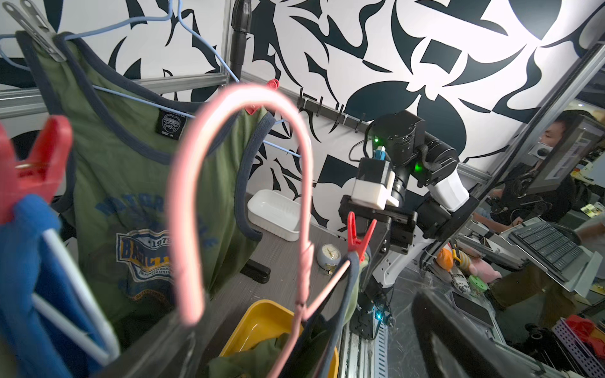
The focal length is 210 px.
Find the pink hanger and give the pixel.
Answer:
(186, 230)

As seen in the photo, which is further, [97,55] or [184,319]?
[97,55]

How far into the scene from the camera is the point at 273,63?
75.5 centimetres

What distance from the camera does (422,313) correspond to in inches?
3.30

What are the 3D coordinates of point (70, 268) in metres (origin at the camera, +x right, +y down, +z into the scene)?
(-0.101, 0.033, 0.097)

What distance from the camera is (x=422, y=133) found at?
0.987 ft

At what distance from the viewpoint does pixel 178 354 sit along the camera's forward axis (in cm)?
7.8

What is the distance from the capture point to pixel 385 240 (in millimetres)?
277

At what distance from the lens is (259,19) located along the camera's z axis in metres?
0.707

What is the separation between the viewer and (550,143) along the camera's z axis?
1.968 feet

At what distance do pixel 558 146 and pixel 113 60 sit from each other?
3.456 ft

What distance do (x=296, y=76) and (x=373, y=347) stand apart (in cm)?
84.8

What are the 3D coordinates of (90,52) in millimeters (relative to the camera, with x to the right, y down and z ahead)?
(-260, -157, 263)

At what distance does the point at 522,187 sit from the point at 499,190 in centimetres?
16.1

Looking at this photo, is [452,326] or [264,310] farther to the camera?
[264,310]

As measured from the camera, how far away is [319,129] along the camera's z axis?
0.815 metres

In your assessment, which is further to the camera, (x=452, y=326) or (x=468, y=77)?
(x=468, y=77)

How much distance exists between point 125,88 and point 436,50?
2.479 ft
